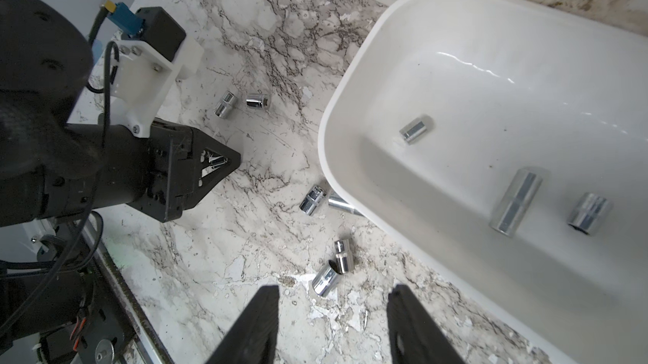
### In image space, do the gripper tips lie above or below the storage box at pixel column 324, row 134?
Below.

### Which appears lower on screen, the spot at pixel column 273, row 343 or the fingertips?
The spot at pixel column 273, row 343.

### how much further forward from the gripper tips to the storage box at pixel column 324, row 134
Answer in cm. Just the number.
11.6

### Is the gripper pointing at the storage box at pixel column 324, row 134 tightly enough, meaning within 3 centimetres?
Yes.

